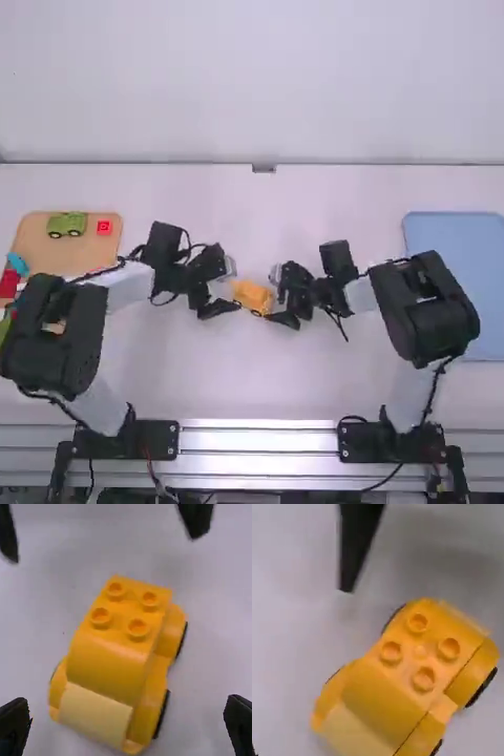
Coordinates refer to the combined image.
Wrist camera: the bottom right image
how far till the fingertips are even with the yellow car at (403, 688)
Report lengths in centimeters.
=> 2.6
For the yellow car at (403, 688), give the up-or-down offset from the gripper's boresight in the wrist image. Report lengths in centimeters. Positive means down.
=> -0.3
